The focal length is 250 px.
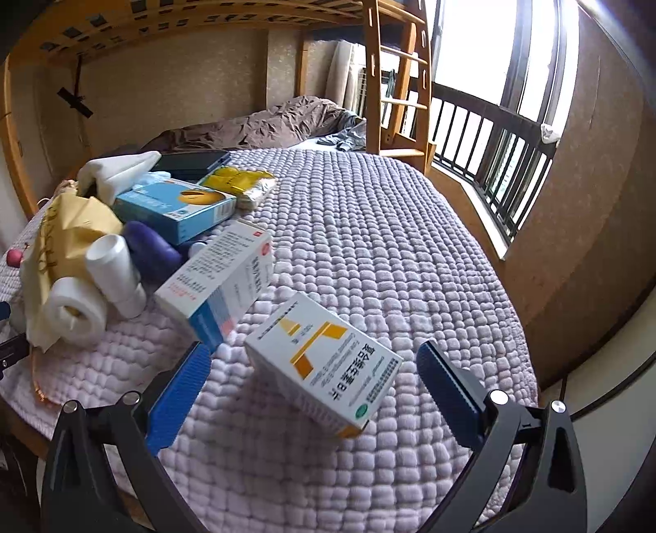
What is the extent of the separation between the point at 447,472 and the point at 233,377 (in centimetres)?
12.7

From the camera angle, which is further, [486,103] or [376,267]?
[486,103]

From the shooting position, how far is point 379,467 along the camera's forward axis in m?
0.09

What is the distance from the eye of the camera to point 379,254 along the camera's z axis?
194mm

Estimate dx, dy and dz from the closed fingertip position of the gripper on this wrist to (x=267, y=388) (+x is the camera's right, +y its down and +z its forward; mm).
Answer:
(-27, 22, -10)

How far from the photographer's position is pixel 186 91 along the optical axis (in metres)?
1.51

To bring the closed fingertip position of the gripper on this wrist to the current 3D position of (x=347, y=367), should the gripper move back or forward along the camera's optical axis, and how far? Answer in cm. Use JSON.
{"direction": "back", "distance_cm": 3.5}

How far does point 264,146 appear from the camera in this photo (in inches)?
54.16

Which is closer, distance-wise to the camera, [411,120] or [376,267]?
[376,267]

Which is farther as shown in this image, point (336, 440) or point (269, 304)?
point (269, 304)

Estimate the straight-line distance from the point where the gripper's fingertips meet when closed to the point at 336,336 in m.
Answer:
0.03

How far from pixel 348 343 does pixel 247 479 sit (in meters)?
0.08

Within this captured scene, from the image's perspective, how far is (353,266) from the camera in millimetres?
183

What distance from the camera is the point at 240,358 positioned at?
129mm

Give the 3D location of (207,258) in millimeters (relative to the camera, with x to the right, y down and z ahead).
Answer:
(-58, -9, 124)

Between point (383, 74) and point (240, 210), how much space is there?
246.3 cm

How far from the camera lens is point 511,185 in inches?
42.57

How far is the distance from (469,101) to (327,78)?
4.432ft

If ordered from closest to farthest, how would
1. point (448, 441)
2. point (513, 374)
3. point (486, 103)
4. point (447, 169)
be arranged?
point (448, 441) < point (513, 374) < point (486, 103) < point (447, 169)

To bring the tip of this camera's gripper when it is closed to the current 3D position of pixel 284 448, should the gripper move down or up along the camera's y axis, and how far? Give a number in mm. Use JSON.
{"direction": "down", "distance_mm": 45}

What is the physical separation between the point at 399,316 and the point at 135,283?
172 millimetres

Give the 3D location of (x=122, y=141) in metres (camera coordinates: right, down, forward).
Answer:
(-1.675, -1.156, 1.439)

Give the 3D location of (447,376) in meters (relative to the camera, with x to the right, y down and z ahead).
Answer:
(0.047, 0.036, 0.077)

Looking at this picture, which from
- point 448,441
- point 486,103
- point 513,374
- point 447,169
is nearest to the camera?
point 448,441

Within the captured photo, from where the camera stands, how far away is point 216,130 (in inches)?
56.56

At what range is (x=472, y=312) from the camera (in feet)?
0.52

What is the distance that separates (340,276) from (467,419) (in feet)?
0.42
